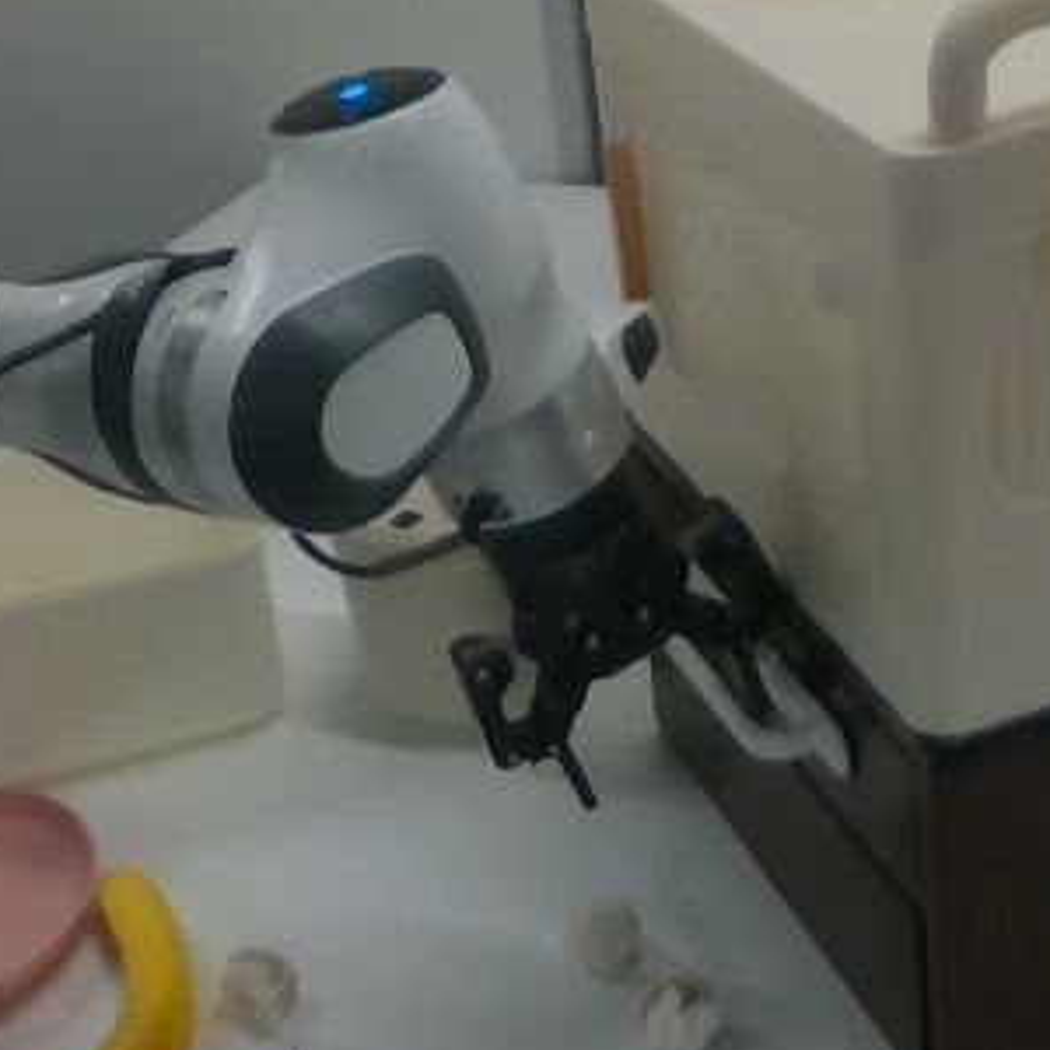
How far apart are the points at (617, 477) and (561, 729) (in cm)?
12.8
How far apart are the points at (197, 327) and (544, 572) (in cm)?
18.9
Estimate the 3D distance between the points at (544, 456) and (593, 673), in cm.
12.7
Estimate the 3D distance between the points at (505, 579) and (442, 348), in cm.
14.8
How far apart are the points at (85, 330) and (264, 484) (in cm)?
11.2
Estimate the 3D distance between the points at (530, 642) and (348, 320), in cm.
21.4
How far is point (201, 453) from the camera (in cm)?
76.0
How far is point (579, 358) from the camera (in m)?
0.84
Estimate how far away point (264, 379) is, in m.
0.74
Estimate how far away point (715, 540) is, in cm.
93.0
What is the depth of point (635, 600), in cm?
92.2
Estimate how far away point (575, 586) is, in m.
0.88
